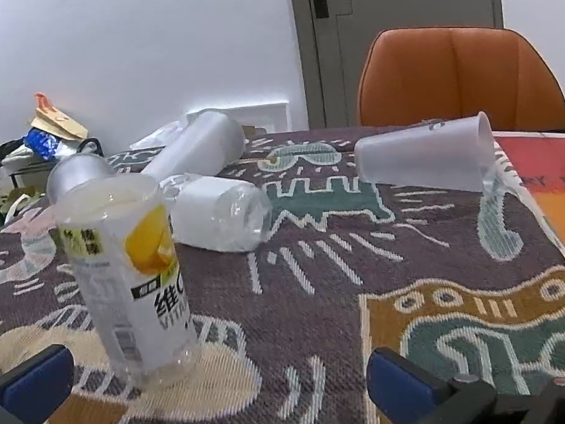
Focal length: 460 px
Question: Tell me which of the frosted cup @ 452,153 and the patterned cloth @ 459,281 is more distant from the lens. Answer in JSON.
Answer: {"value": "frosted cup"}

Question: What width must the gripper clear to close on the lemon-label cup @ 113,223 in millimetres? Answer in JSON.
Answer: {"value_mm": 57}

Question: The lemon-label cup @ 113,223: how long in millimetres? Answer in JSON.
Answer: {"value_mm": 133}

